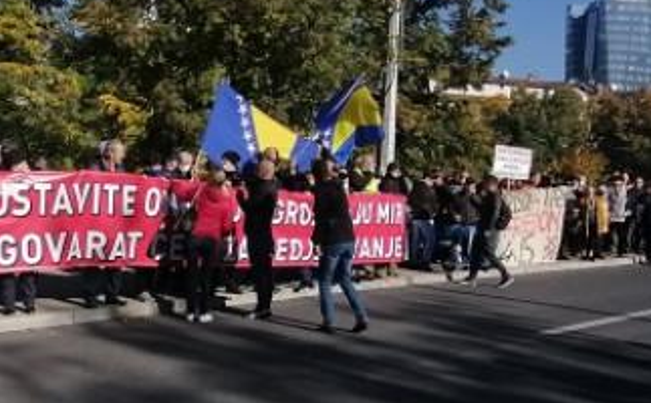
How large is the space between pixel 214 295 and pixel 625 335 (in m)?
4.92

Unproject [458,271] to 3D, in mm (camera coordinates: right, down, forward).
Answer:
(2498, 1333, 18146)

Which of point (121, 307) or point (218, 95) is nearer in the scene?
point (121, 307)

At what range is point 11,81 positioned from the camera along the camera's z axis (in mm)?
20935

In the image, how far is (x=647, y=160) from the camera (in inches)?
2280

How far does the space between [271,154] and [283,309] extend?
1.98 metres

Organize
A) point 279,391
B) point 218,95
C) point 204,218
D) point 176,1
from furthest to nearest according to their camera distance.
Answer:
point 176,1
point 218,95
point 204,218
point 279,391

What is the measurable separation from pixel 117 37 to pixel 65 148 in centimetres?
333

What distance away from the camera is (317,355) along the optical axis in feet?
29.1

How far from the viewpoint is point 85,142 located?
20024 mm

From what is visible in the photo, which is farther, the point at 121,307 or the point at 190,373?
the point at 121,307

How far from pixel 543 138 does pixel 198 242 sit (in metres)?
59.2

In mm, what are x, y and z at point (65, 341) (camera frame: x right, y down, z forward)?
(-2540, 1365, 9083)

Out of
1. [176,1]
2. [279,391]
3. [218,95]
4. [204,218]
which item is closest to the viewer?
[279,391]

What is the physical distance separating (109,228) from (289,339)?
2726 mm

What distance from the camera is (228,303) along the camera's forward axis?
1208 cm

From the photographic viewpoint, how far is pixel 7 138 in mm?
20753

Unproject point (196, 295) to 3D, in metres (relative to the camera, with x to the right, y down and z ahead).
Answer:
(-1.47, 1.06, 10.66)

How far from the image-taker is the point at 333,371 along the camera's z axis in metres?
8.14

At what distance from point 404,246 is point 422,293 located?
5.91 feet

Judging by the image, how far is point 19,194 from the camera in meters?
10.0

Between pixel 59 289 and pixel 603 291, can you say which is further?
pixel 603 291

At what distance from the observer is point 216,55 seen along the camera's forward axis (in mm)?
17618
